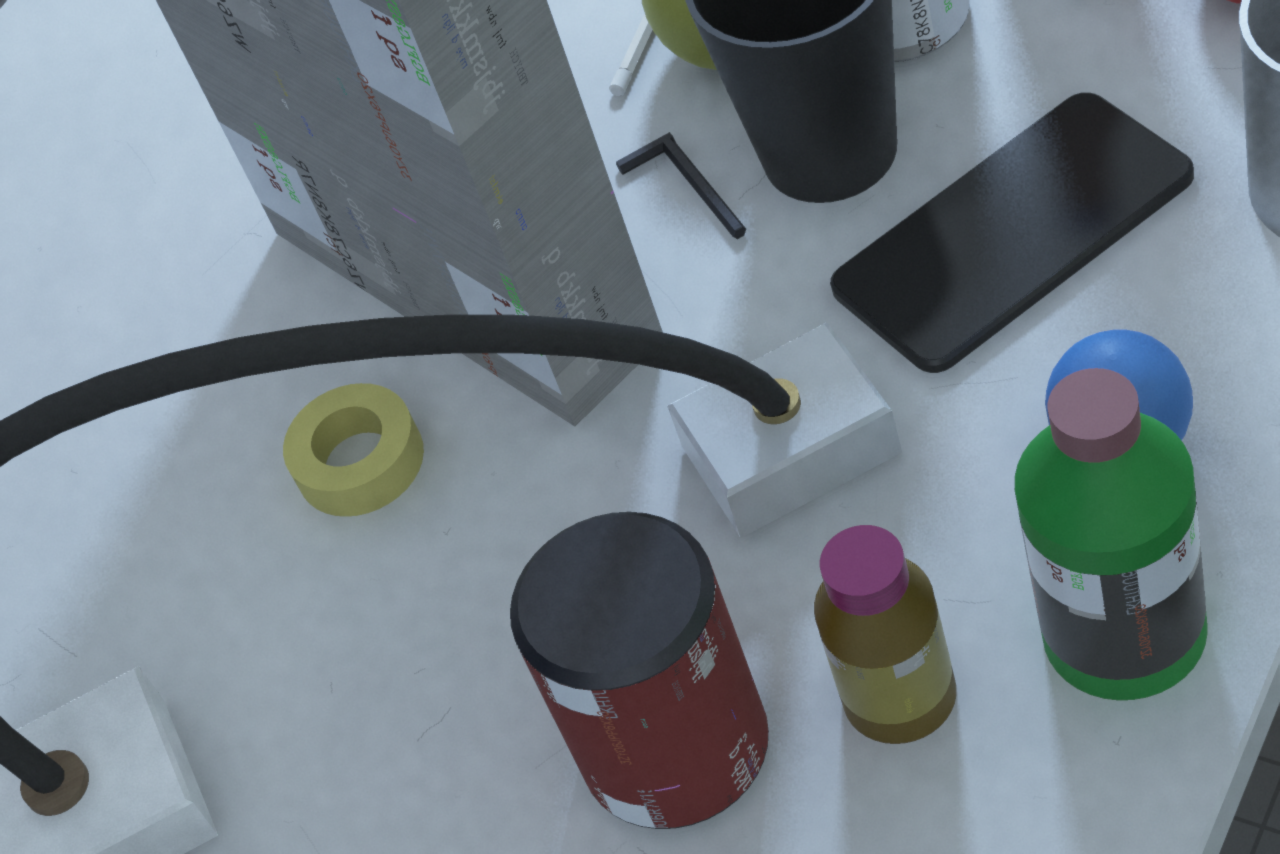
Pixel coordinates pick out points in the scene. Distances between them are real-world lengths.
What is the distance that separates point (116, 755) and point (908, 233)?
39.9 cm

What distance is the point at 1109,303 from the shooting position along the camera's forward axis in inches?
40.40

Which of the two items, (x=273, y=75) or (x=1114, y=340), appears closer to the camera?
(x=1114, y=340)

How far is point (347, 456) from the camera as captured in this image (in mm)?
1071

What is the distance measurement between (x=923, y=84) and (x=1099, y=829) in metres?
0.390

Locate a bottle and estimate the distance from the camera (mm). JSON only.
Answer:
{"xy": [883, 637], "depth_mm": 870}

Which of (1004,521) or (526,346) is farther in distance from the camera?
(1004,521)

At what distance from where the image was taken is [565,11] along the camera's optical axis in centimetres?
121.4

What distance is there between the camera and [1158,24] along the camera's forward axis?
1.116 metres

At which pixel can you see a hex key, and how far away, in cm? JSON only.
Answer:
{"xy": [689, 174], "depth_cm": 111.8}

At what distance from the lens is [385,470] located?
1036 millimetres

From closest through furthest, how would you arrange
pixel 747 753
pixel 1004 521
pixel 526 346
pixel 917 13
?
pixel 526 346, pixel 747 753, pixel 1004 521, pixel 917 13

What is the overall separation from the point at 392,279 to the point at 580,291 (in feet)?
0.377

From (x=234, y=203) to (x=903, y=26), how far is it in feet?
1.087

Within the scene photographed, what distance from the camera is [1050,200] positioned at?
41.61 inches

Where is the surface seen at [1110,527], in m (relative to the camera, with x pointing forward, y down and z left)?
(0.832, 0.034, -0.160)

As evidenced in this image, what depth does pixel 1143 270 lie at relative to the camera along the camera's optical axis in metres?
1.033

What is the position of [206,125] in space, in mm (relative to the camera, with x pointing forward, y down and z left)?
(1224, -150, 216)

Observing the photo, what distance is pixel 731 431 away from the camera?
38.96 inches
